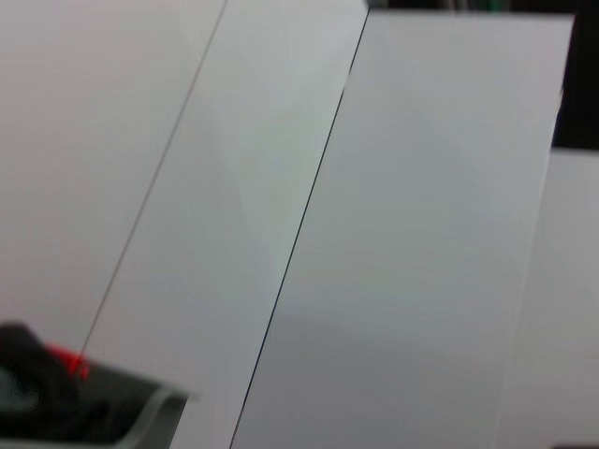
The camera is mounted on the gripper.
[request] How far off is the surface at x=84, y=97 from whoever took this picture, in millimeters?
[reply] 551mm, roughly.
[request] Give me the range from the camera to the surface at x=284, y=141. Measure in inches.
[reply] It's 35.0in away.
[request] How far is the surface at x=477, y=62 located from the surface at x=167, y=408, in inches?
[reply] About 36.0in.
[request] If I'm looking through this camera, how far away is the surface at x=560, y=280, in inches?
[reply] Maybe 46.6in.
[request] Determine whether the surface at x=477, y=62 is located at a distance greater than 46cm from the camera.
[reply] yep
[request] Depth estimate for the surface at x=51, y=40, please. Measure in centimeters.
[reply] Around 52.2cm.
